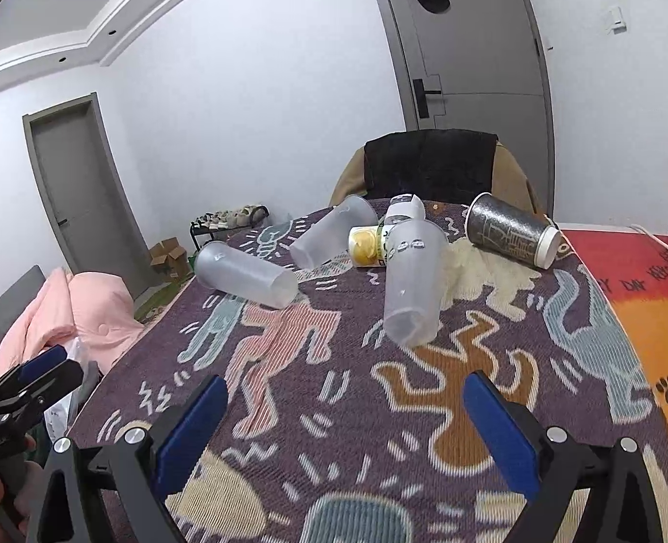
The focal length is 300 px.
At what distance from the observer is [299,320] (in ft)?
1.26

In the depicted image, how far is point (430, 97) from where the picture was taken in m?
1.40

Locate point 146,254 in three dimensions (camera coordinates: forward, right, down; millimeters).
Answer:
(2513, -1836, -192)

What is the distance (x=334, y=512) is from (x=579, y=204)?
5.367 ft

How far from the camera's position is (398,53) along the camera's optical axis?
1.31 metres

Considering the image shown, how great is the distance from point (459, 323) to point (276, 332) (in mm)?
221

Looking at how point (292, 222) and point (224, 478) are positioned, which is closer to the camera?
point (224, 478)

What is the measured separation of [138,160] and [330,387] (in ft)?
9.34

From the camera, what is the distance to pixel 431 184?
618mm

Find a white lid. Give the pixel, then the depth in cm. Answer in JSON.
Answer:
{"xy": [548, 248], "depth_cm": 31.9}

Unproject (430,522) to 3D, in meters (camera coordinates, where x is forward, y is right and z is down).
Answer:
(0.142, 0.065, 0.171)

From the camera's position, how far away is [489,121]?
1359 millimetres

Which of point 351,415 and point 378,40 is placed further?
point 378,40

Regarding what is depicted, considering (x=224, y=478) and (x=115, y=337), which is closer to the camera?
(x=224, y=478)

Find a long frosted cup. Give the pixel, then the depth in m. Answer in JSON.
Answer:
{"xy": [244, 273], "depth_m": 0.432}

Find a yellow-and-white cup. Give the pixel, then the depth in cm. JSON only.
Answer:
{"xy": [369, 246], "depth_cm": 42.7}

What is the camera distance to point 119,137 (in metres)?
2.07

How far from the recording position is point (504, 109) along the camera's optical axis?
129.1 centimetres

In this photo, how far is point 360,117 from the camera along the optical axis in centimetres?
158.6

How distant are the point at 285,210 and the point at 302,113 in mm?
695
